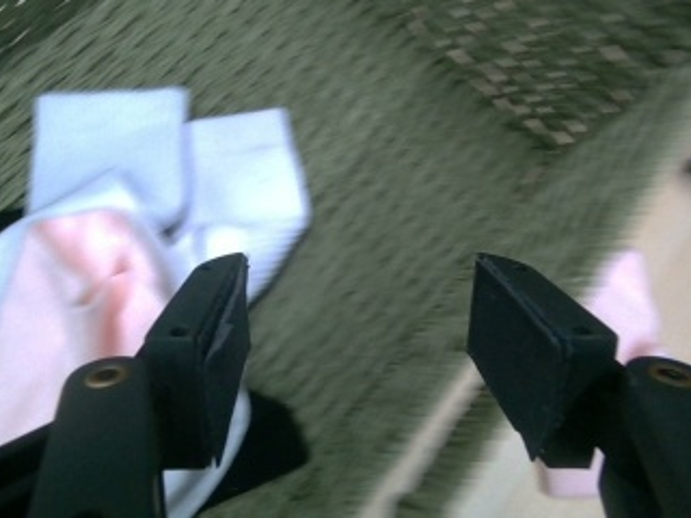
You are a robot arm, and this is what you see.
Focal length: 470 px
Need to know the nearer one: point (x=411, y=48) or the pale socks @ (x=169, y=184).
pale socks @ (x=169, y=184)
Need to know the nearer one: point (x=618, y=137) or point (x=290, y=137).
point (x=618, y=137)
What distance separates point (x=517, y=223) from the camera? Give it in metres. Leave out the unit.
0.239
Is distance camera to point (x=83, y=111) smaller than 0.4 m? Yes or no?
yes
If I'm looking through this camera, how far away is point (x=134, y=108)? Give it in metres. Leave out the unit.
0.213
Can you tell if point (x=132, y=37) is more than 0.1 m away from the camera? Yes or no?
yes
